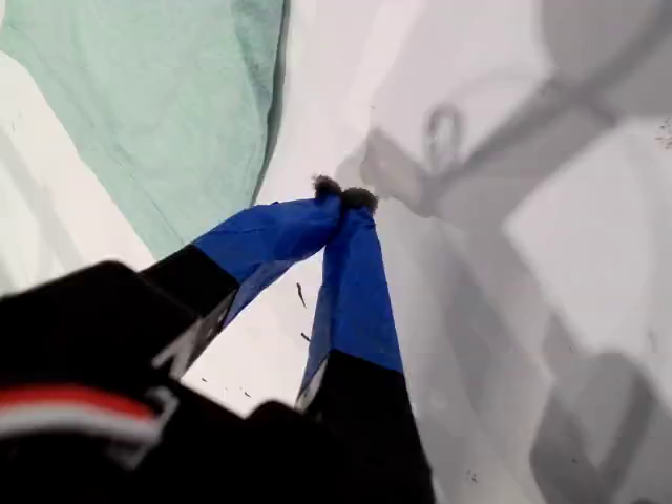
The point at 546,134 lies at roughly 14 cm from the camera.
Seen from the camera, the point at 43,202 lies further off than the point at 294,18 by about 25 cm.
In the real scene, the point at 24,90 and the point at 294,18 are separated by 30 cm, point to point.
Of the two, the point at 616,177 and the point at 479,256, the one nearest the camera is the point at 616,177.
Along the camera's viewing axis, the point at 466,431 is 20 cm out.
In camera coordinates, the point at 24,90 has a depth of 39 cm.
The estimated distance from the point at 546,134 to the point at 616,177 is 2 cm.
